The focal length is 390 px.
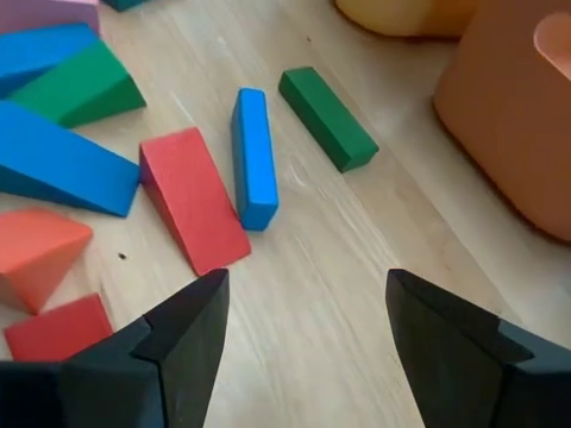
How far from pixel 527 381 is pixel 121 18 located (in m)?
0.279

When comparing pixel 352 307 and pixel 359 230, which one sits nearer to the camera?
pixel 352 307

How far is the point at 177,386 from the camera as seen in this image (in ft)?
0.217

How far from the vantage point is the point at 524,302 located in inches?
8.53

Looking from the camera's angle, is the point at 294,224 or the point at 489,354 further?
the point at 294,224

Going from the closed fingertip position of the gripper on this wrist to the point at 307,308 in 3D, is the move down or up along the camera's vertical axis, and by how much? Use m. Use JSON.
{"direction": "down", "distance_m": 0.025}

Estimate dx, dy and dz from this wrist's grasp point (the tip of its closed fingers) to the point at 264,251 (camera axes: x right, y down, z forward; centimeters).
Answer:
(-1.7, -0.1, 7.6)

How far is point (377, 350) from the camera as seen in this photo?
17.6 centimetres

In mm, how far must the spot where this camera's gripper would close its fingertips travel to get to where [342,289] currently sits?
82

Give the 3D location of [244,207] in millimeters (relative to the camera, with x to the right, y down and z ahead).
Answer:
(-19, -3, 174)

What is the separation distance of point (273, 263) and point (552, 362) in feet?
0.435

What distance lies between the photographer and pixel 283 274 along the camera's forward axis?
0.182 m

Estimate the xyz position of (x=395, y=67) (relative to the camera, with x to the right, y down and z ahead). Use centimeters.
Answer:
(8.7, -11.6, 30.8)

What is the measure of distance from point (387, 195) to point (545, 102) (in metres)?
0.096

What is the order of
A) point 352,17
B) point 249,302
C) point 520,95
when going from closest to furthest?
point 249,302
point 520,95
point 352,17

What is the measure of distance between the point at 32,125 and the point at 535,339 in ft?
0.611

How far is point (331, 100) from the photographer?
239mm

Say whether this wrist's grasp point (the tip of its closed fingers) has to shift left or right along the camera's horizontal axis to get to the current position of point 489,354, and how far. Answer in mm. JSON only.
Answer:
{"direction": "right", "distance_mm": 26}

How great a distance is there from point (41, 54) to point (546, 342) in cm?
23.2

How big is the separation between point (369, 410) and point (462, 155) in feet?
0.616

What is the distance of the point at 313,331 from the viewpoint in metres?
0.171

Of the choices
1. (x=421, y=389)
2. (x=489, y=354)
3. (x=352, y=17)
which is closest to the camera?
(x=489, y=354)

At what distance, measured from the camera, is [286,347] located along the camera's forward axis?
0.164 metres

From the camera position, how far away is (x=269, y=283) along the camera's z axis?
17.7 centimetres

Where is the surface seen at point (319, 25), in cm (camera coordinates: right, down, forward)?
(2.7, -15.1, 30.9)

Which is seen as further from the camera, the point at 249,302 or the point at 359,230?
the point at 359,230

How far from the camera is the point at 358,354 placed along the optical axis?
6.76 inches
